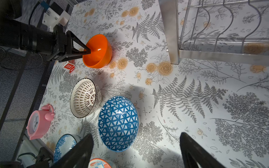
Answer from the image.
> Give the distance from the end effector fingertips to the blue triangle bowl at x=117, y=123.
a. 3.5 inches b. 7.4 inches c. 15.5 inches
b. 7.4 inches
